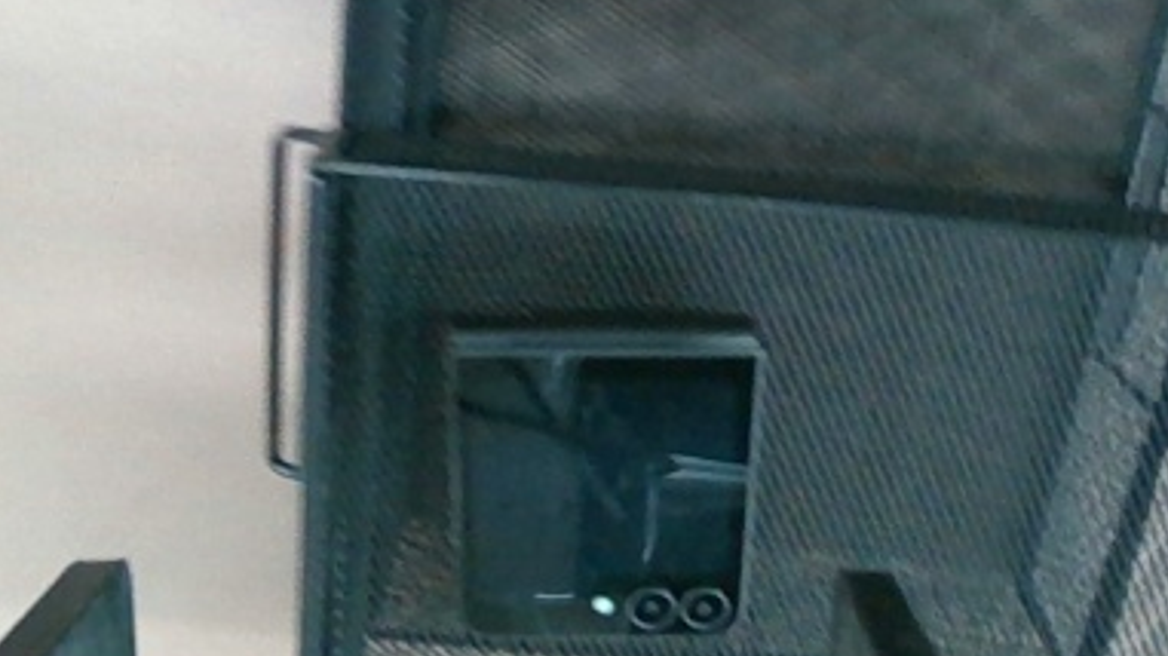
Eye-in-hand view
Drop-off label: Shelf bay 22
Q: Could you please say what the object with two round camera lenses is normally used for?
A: Making calls and taking photos
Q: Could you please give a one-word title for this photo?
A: Storage
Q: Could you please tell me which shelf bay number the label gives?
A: Bay 22
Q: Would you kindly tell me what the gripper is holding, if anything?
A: Nothing, it appears empty
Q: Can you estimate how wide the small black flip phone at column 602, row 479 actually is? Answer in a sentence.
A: The small black flip phone at column 602, row 479 has a width of 7 centimetres.
